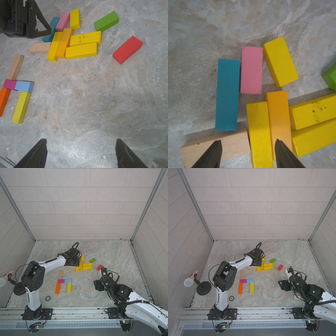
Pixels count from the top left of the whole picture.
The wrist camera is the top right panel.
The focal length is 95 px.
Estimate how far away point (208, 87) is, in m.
0.132
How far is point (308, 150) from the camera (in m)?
0.131
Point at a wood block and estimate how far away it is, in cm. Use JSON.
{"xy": [232, 144], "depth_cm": 12.7}
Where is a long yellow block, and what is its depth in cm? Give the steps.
Location: (258, 133)
Endpoints: (249, 137), (270, 135)
Apparent size = √((270 - 249)² + (137 - 135)²) = 21 px
Physical size ≈ 2.9 cm
Distance = focal length × physical size / apparent size = 95 × 2.9 / 21 = 13.1 cm
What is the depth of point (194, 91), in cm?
13.0
